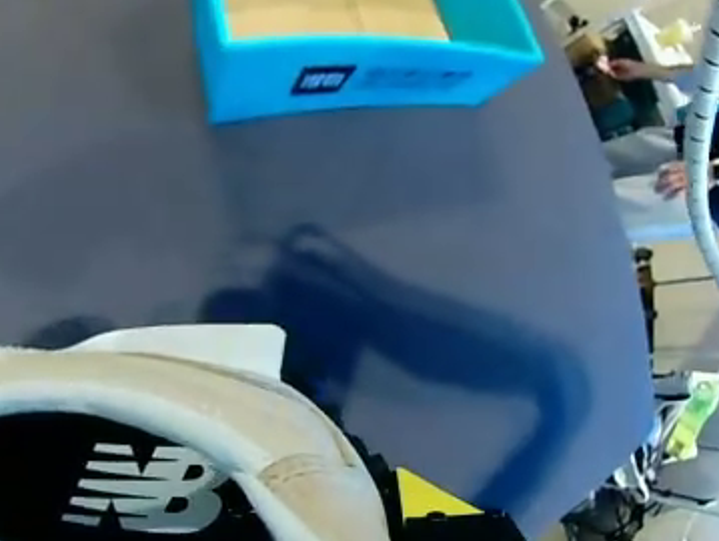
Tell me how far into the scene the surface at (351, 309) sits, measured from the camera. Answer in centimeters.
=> 44.5cm
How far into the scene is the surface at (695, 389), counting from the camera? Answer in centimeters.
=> 110.4cm
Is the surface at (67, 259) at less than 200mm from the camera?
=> No
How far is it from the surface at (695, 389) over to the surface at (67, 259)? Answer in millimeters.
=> 1718mm
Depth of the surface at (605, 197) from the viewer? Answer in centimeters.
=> 66.4cm
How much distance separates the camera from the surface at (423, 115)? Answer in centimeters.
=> 52.0cm
